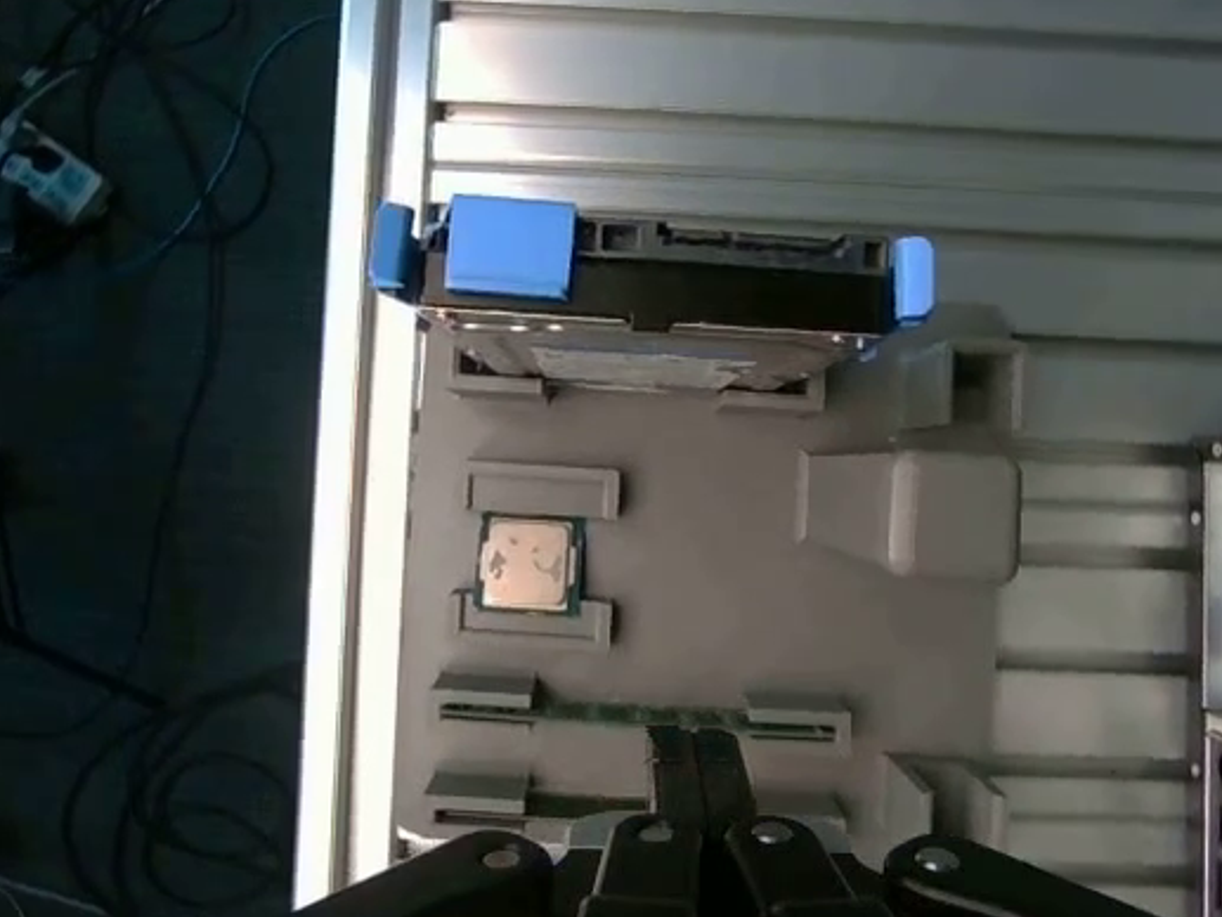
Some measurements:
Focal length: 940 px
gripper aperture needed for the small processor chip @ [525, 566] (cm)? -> Something like 3.5 cm.
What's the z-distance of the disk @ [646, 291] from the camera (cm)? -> Estimated at 20.0 cm.
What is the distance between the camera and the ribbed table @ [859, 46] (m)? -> Maybe 0.360 m.
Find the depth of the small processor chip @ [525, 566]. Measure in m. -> It's roughly 0.334 m from the lens.
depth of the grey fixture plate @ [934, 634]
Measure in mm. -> 346 mm or so.
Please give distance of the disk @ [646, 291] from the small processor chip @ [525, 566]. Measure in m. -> 0.162 m
